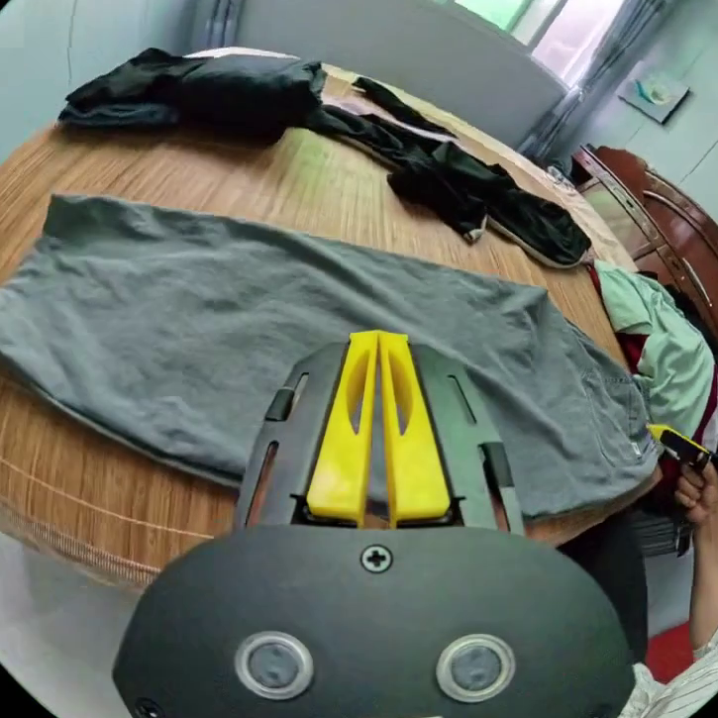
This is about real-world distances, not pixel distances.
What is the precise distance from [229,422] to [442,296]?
30.7 centimetres

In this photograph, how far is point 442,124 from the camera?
3.050ft

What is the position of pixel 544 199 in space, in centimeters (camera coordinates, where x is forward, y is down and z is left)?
(72.4, -53.4, -62.6)

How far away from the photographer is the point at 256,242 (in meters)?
0.311

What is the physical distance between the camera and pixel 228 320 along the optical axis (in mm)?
261

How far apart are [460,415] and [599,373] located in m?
0.587

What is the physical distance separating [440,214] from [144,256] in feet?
1.662

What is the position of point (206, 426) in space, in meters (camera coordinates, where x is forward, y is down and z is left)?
(0.212, 0.057, 0.127)

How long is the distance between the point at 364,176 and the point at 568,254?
26.39 inches

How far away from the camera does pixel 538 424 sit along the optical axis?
32.9 cm

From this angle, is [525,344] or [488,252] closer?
[525,344]

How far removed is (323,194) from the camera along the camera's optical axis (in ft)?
1.339

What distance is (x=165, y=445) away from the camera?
191mm

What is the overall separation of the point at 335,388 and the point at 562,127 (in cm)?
291.9

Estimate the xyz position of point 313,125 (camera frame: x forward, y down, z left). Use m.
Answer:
(0.495, -0.525, 0.112)

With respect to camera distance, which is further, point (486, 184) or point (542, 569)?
point (486, 184)

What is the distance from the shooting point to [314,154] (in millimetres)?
458

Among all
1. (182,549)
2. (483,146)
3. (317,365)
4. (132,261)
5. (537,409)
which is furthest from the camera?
(483,146)

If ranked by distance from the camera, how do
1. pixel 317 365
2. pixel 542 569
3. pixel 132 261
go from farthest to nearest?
1. pixel 132 261
2. pixel 317 365
3. pixel 542 569

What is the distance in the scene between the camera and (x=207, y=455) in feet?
0.653

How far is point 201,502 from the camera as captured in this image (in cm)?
19.2

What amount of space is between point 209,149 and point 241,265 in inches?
12.52

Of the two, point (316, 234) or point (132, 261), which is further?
point (316, 234)
